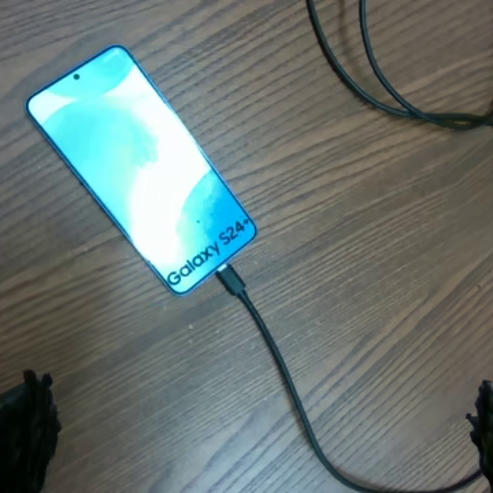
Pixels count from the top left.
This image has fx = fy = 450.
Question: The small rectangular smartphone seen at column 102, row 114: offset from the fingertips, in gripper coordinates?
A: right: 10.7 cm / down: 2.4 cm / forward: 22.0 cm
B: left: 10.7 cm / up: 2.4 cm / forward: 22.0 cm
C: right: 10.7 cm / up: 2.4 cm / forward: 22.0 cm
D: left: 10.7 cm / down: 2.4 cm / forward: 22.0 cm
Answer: B

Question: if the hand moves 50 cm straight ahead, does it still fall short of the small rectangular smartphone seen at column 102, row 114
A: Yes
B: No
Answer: B

